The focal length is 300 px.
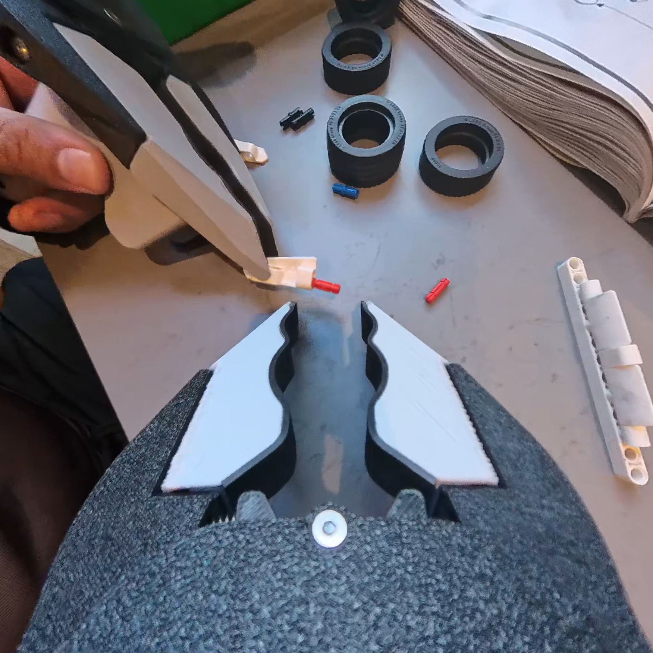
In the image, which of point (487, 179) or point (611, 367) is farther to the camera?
point (487, 179)

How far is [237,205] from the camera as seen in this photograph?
131 millimetres

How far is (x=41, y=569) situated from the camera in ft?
0.569

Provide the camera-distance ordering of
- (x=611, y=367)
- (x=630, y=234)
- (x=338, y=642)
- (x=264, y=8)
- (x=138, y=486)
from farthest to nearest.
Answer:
(x=264, y=8) → (x=630, y=234) → (x=611, y=367) → (x=138, y=486) → (x=338, y=642)

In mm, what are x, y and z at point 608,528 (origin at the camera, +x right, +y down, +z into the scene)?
(120, 86, 121)

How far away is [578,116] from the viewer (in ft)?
0.501

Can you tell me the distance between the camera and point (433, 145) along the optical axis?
16.7 centimetres

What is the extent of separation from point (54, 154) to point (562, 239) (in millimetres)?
235

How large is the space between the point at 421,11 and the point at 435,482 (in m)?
0.273

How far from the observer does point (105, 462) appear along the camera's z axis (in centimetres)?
23.7

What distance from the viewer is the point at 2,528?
17.0 centimetres

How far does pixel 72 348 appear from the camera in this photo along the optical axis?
268 mm

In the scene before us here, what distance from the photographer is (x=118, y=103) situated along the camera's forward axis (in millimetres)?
105

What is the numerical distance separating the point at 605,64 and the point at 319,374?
0.198 metres

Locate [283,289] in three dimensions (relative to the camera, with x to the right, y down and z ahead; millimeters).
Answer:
(-23, -20, 167)

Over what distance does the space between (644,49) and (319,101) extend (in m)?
0.164

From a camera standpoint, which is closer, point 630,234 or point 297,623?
point 297,623

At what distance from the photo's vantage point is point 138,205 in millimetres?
134

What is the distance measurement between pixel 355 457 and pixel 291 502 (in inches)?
1.40

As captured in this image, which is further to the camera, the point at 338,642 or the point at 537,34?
the point at 537,34

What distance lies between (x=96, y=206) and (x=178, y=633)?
191 millimetres

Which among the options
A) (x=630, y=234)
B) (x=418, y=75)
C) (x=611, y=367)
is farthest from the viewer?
(x=418, y=75)

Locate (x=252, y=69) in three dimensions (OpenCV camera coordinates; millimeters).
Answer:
(-50, -175, 214)
